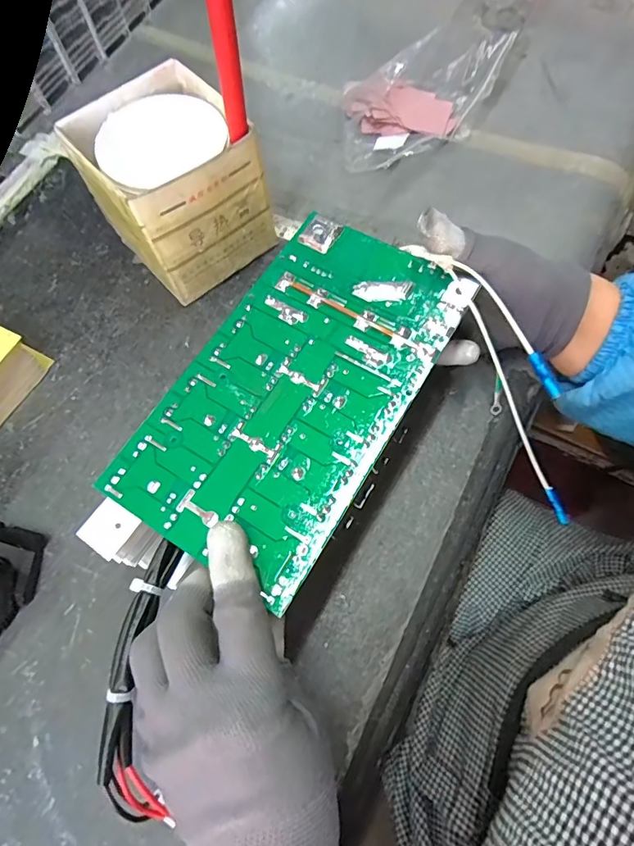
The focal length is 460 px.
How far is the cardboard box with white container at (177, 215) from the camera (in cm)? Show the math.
Edge pixels: (124, 83), (240, 270)
Physical size ≈ 18.0 cm
Size in the image = √((240 − 124)² + (270 − 83)²) = 220 px
Depth = focal length × physical size / size in the image = 460 × 18.0 / 220 = 37.6 cm
